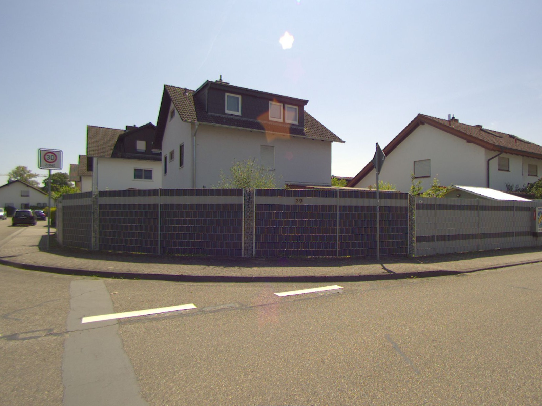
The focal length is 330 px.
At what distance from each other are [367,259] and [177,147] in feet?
45.7

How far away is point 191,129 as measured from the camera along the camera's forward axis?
56.5 feet

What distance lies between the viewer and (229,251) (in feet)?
30.4

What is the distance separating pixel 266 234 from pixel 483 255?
7.13 m

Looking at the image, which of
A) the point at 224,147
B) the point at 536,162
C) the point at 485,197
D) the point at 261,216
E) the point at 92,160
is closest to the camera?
the point at 261,216

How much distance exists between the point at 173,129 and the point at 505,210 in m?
17.4

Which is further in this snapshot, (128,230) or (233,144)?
(233,144)

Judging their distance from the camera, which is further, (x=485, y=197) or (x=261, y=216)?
(x=485, y=197)

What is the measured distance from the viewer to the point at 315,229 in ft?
30.6

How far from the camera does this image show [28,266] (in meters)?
8.70

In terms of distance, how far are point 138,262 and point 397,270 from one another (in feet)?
20.3

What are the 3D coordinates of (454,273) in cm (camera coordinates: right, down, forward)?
(441, 164, 783)

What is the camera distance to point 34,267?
8.58m

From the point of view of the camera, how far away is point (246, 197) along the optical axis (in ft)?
30.2

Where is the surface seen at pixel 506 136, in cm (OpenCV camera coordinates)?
(1950, -534, 2688)

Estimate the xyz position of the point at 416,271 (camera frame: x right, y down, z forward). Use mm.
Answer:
(3436, 1564, 7717)

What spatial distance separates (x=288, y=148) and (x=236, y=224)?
11.6 metres

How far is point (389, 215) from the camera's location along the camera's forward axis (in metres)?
9.93

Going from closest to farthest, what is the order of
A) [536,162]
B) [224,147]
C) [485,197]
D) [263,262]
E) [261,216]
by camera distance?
[263,262] < [261,216] < [485,197] < [224,147] < [536,162]

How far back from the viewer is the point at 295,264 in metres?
8.22

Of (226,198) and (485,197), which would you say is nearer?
(226,198)

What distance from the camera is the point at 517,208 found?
44.2 feet

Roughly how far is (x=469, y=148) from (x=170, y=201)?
2014cm
